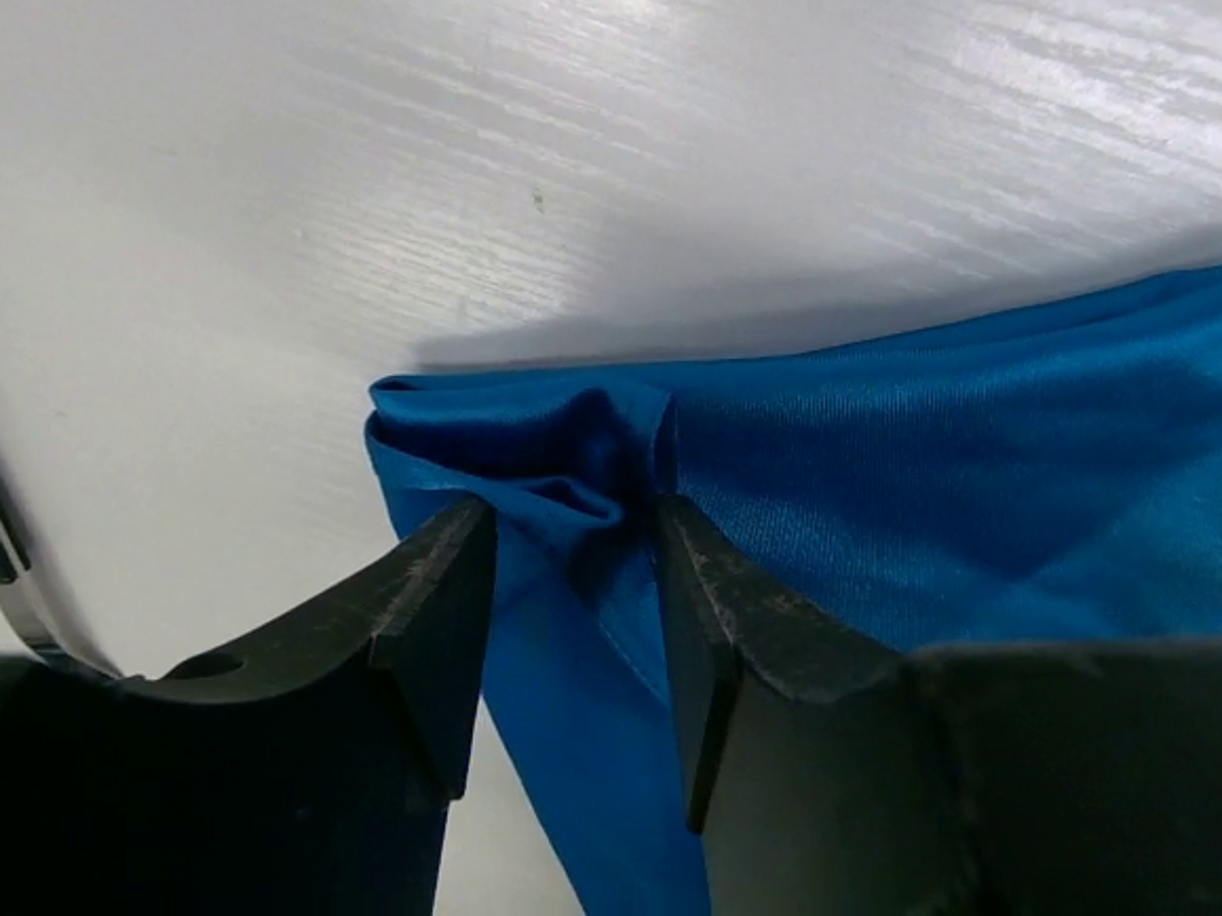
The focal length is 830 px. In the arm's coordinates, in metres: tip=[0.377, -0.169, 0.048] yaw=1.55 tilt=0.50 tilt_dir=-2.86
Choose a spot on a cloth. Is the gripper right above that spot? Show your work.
Cloth: pixel (1052, 471)
Going straight down, the gripper lands at: (589, 468)
Error right in the picture ≈ 0.088 m
Error up in the picture ≈ 0.003 m
Picture right, in the arm's axes = (cos(yaw), sin(yaw)) = (cos(1.55), sin(1.55)) = (0.021, 1.000)
Picture up, in the arm's axes = (-sin(yaw), cos(yaw)) = (-1.000, 0.021)
Move = error right × picture right + error up × picture up = 0.088 × (0.021, 1.000) + 0.003 × (-1.000, 0.021) = (-0.001, 0.088) m
New position = tip + move = (0.377, -0.169) + (-0.001, 0.088) = (0.376, -0.081) m
Length of the move = √((-0.001)² + 0.088²) = 0.088 m
Lined up (within 0.02 m)? 0.088 ≥ 0.02, so no
